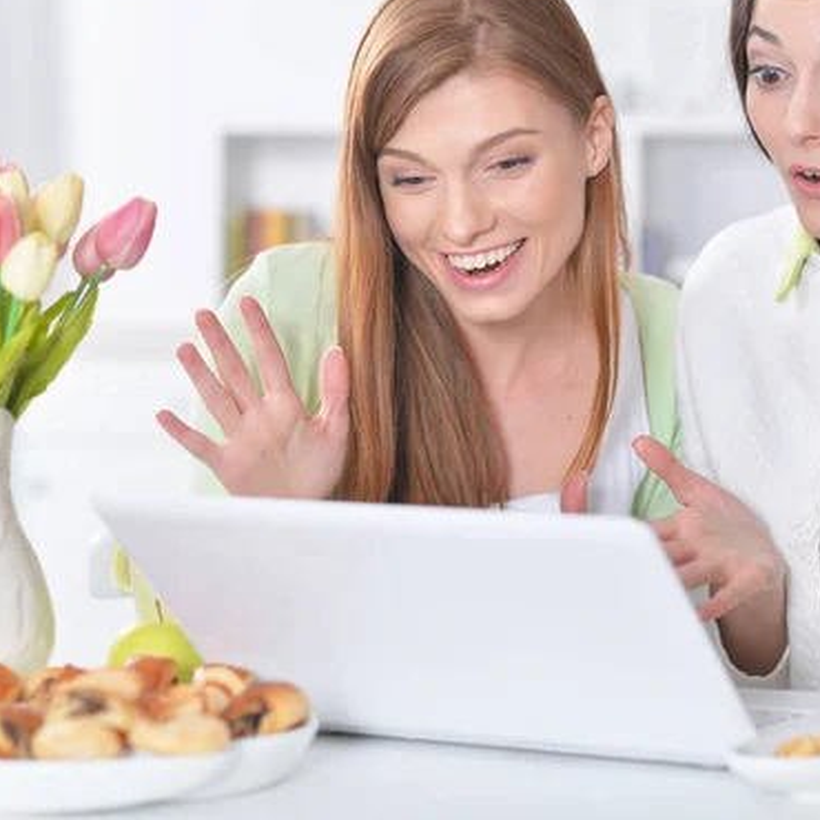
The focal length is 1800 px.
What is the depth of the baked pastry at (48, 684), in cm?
124.3
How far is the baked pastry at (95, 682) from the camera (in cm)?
121.2
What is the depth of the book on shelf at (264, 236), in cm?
448.4
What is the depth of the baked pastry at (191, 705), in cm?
118.8
